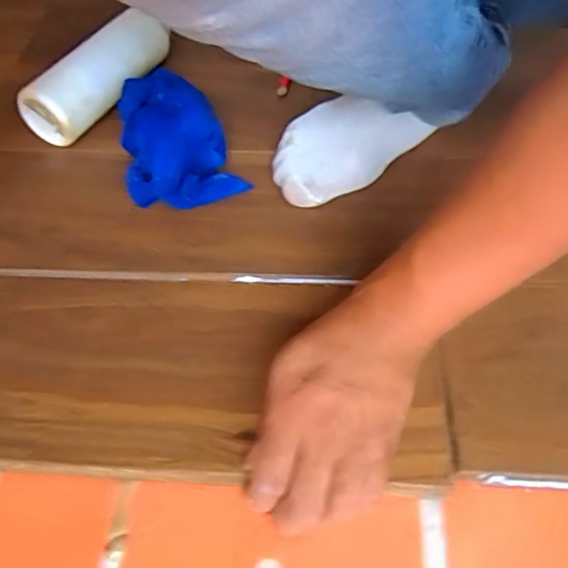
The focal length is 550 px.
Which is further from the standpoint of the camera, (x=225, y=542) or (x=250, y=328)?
(x=250, y=328)

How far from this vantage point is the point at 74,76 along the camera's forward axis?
530 mm

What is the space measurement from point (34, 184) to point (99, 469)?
300mm

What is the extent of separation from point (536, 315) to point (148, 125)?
35.0cm

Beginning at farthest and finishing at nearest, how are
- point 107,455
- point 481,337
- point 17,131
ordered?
point 17,131, point 481,337, point 107,455

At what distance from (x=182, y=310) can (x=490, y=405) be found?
23.3 cm

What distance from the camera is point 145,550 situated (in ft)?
1.105

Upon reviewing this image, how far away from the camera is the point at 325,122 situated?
514 millimetres

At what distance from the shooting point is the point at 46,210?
0.501 m

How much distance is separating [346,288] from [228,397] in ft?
0.402

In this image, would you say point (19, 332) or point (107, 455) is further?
point (19, 332)

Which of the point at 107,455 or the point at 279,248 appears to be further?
the point at 279,248

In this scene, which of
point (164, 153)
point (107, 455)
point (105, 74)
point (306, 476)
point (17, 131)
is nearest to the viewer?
point (306, 476)

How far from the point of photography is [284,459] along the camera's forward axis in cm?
31.7

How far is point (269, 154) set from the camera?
1.761 feet

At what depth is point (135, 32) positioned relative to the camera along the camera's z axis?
58.0cm

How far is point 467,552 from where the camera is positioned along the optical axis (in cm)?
33.3

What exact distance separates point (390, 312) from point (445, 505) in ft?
0.414

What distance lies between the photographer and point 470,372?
15.18 inches

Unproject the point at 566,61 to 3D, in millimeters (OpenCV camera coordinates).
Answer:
(139, -109, 274)

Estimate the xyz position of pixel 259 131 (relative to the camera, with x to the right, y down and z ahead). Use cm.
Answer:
(-2.4, -15.3, 55.6)

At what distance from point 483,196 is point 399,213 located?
17.7cm

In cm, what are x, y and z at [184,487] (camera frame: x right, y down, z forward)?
(-6.4, 13.1, 35.6)
